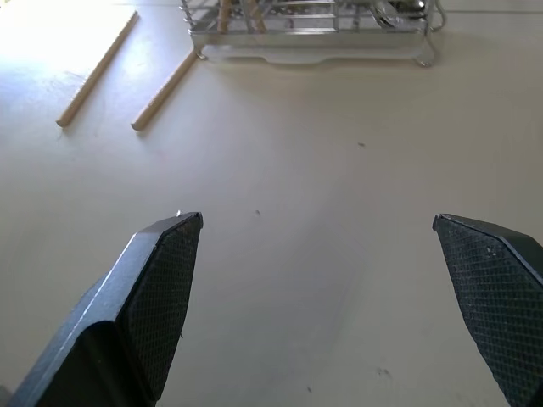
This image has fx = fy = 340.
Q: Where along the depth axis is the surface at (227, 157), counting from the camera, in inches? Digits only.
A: 8.6
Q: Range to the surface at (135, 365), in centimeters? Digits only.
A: 6.1
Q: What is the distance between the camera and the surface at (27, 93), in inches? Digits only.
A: 13.5
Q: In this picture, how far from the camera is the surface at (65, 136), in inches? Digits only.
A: 10.9
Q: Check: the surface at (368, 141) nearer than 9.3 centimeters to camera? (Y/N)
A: N
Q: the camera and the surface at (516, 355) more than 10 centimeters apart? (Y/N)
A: N
